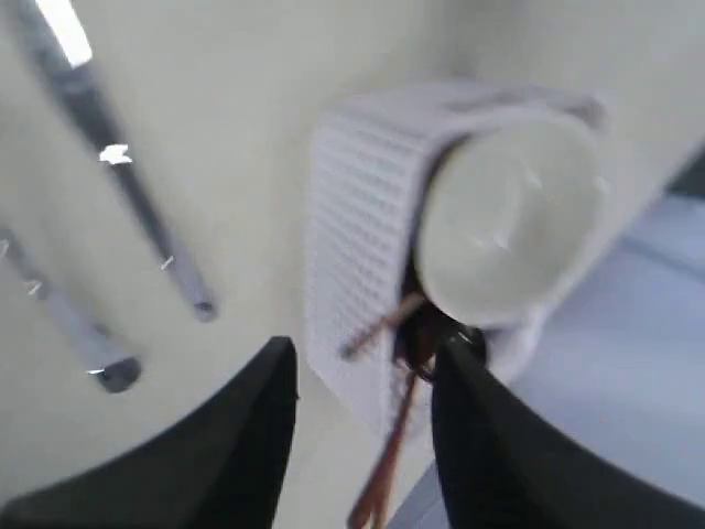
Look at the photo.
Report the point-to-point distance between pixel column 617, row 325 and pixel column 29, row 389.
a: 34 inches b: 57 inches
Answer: a: 34 inches
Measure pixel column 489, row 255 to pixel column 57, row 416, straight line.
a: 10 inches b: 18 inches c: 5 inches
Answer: a: 10 inches
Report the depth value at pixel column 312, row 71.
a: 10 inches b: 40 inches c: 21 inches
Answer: a: 10 inches
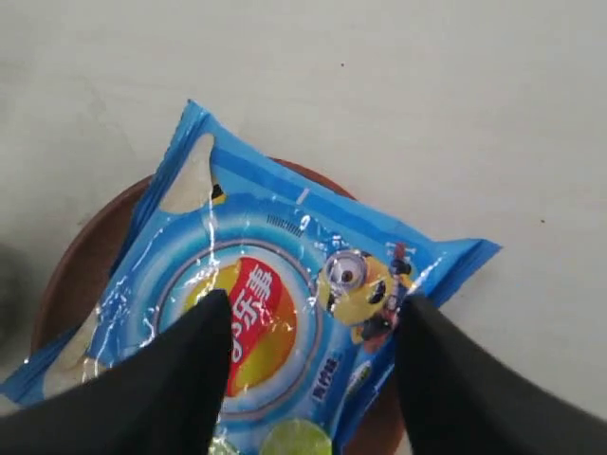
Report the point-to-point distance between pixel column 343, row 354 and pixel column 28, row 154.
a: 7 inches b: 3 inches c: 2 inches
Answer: a: 7 inches
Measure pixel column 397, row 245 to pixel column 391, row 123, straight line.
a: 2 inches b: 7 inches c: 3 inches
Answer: c: 3 inches
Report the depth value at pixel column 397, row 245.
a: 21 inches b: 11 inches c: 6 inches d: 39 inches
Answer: c: 6 inches
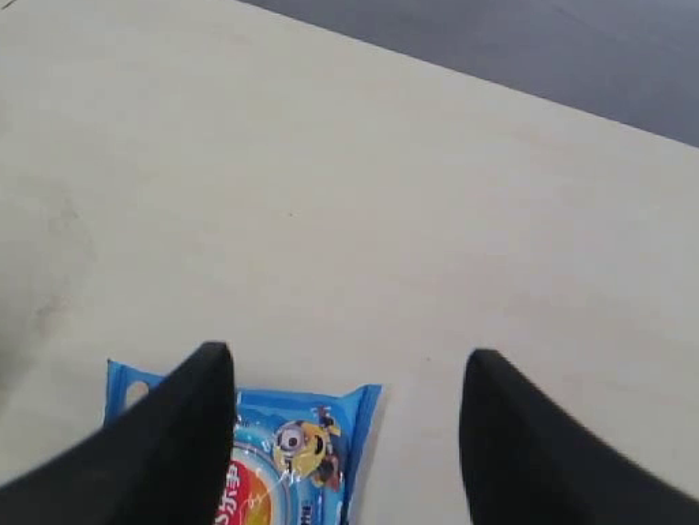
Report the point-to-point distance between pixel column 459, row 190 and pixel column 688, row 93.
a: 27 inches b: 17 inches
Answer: b: 17 inches
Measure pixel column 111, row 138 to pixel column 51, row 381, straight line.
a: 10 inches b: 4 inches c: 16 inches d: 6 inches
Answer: d: 6 inches
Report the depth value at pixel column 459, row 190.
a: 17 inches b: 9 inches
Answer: a: 17 inches
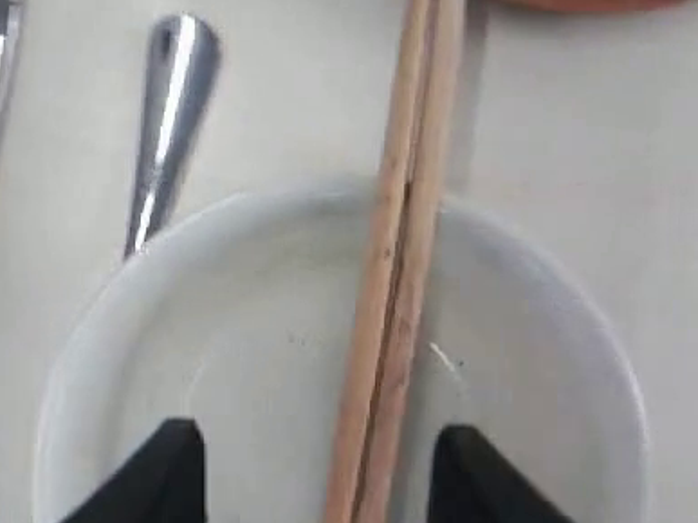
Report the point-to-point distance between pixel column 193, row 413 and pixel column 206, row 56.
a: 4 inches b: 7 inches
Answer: a: 4 inches
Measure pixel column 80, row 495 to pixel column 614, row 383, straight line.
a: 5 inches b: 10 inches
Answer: a: 5 inches
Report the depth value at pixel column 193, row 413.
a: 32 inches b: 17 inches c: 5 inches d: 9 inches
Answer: d: 9 inches
